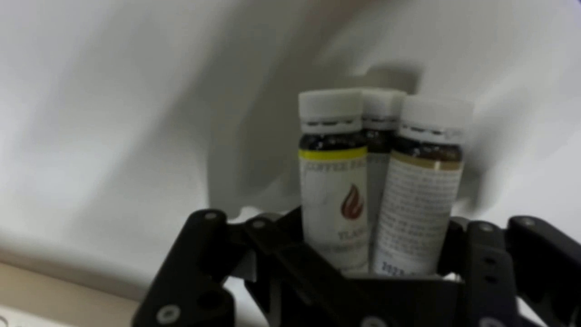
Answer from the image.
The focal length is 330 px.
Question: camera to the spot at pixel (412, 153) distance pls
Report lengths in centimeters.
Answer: 10.6 cm.

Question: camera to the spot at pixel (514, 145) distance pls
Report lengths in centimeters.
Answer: 15.0 cm.

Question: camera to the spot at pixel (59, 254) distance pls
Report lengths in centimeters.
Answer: 15.1 cm.

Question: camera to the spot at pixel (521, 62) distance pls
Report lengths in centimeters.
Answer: 13.8 cm.

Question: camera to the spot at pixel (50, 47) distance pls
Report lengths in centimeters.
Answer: 12.3 cm.

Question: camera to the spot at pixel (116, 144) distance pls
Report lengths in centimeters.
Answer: 13.6 cm.

